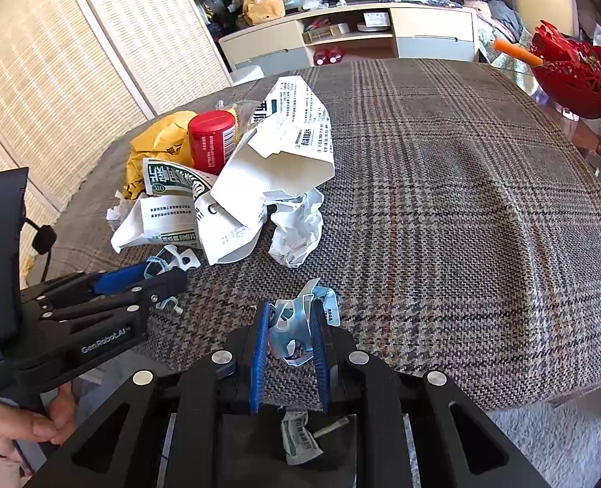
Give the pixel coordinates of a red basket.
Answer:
(573,79)

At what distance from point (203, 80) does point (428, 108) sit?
98.4cm

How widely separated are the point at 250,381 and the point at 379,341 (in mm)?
87

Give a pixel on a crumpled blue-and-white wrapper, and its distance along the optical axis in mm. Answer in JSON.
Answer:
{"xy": [294, 327], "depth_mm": 116}

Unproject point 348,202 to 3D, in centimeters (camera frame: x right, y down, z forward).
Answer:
(3.7, -3.2, 19.6)

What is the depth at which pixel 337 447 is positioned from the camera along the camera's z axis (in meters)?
0.373

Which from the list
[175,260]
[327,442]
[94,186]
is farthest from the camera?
[94,186]

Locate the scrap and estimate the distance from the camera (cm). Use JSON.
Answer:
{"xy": [174, 259], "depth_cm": 18.3}

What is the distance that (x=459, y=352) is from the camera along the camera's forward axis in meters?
0.113

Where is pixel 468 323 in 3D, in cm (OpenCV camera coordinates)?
(9.6, 4.4, 12.0)

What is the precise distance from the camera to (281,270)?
0.575 ft

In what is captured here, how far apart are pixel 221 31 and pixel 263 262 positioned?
192.7 cm

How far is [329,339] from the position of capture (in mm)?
86

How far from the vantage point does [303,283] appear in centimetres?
16.5

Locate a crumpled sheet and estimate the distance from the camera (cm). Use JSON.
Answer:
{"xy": [298, 230], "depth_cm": 17.6}

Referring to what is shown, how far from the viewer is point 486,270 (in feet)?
0.435

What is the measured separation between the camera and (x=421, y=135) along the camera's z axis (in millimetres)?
223

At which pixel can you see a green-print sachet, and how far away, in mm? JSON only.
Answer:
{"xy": [300, 440], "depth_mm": 383}

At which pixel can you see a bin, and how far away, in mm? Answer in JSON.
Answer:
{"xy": [271, 453], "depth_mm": 371}

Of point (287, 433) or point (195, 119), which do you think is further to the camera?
point (287, 433)

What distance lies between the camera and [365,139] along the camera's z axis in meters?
0.239

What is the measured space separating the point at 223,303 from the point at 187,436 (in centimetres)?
13.3

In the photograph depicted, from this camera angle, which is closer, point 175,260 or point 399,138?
point 175,260
